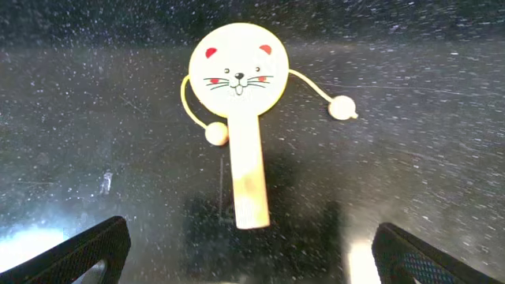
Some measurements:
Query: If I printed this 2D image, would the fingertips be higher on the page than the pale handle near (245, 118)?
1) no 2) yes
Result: 1)
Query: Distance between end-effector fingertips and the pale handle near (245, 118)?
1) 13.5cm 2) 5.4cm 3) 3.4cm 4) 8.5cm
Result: 2)
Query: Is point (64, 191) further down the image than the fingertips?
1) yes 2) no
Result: 2)
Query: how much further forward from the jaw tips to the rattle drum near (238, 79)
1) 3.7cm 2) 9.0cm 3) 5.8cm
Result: 3)
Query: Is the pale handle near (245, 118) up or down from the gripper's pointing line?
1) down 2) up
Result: 2)
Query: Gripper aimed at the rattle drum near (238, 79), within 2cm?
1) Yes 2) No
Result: 2)
